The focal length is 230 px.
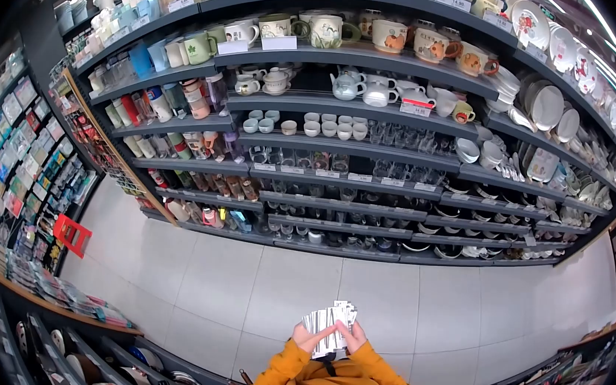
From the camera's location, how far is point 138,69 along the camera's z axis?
0.647 m

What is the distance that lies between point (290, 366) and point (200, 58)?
0.901 m

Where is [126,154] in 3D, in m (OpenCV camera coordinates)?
(-1.150, -0.251, 1.090)

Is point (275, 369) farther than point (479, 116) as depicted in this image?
No

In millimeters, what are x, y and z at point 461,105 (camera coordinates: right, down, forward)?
(509, -292, 592)

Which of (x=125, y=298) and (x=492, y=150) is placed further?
(x=125, y=298)

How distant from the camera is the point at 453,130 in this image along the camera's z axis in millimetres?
764

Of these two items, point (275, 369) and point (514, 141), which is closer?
point (275, 369)

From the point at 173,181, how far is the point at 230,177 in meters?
0.516

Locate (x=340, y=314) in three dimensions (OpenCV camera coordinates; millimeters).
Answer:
(72, 270, 452)

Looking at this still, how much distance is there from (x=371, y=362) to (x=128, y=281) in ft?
7.089

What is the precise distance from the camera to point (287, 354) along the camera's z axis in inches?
15.15

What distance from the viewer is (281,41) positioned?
0.532 m

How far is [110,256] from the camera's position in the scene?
1.632 m

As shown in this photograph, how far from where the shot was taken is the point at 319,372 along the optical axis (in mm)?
478

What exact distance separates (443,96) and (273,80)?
55.3 centimetres

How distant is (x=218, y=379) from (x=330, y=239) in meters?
1.202

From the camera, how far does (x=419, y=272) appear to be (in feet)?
4.916

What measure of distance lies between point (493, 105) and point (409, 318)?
1413 mm

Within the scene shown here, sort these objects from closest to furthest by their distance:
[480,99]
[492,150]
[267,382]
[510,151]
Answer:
[267,382] < [480,99] < [492,150] < [510,151]

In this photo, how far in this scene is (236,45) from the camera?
1.799 ft

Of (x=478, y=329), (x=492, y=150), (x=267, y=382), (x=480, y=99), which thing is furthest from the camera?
(x=478, y=329)

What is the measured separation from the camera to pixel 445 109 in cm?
60.4
